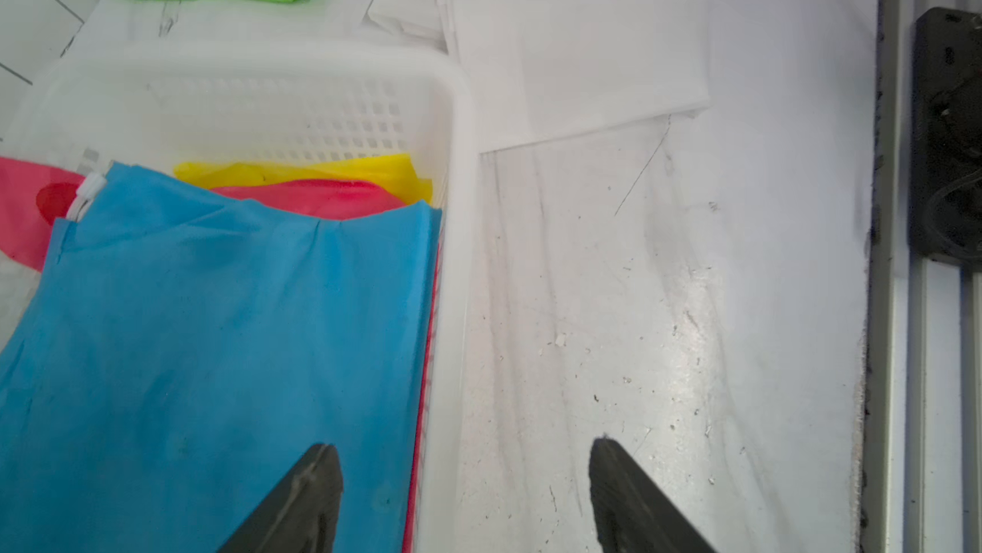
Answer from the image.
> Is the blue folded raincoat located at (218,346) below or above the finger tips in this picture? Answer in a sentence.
The blue folded raincoat located at (218,346) appears above the finger tips in the picture.
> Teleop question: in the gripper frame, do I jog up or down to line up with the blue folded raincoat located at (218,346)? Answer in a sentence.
For pointing at the blue folded raincoat located at (218,346), the required vertical shift in the gripper frame is down.
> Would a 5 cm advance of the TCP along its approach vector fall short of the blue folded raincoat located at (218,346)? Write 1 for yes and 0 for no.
1
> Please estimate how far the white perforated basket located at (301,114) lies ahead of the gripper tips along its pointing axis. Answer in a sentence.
The axial distance from the jaws to the white perforated basket located at (301,114) is 19.2 cm.
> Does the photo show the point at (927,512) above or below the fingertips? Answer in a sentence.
The point at (927,512) appears below the fingertips in the photo.
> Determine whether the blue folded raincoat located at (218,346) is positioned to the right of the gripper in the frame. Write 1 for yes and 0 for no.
0
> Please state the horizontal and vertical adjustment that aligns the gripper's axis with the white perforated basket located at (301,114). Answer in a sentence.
The in-plane displacement from the gripper axis to the white perforated basket located at (301,114) amounts to 9.4 cm to the left and 4.2 cm up.
